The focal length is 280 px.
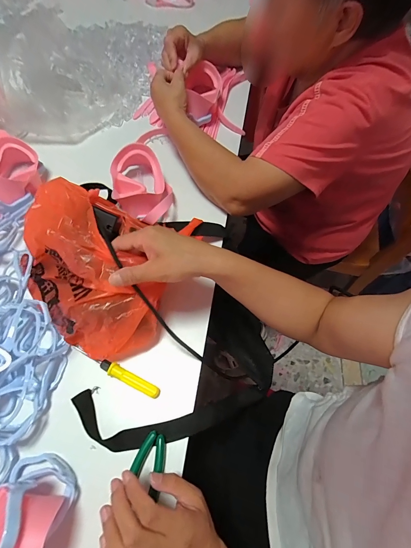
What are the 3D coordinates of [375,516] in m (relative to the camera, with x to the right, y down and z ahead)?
(0.131, 0.187, 0.219)

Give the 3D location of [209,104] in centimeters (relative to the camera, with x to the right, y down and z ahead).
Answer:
(0.8, -34.2, 57.3)

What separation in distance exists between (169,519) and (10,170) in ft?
2.012

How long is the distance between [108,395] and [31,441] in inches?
4.04

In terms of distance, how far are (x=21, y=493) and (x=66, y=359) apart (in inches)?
6.09

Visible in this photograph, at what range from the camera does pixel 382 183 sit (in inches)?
23.25

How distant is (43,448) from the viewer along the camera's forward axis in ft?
1.136

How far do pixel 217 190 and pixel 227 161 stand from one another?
5.0 cm

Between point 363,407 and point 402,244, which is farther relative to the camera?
point 402,244

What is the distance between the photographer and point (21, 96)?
0.536m

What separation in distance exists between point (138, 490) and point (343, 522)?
0.191m

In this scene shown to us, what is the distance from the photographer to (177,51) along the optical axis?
0.548 metres

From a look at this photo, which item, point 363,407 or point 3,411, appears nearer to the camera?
point 363,407

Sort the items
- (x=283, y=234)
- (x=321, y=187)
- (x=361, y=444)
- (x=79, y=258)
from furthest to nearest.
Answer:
1. (x=283, y=234)
2. (x=321, y=187)
3. (x=79, y=258)
4. (x=361, y=444)

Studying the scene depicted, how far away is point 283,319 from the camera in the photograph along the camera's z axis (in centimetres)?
37.0

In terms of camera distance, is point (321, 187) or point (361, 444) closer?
point (361, 444)

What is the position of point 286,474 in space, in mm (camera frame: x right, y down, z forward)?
(107, 265, 375)

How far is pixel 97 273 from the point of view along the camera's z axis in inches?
13.71

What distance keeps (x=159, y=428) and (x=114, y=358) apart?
0.352 ft

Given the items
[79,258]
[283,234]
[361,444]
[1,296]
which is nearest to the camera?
[361,444]

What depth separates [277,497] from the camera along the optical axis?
0.366 metres

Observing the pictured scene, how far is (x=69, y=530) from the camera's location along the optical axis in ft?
1.042

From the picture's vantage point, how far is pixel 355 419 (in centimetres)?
27.6
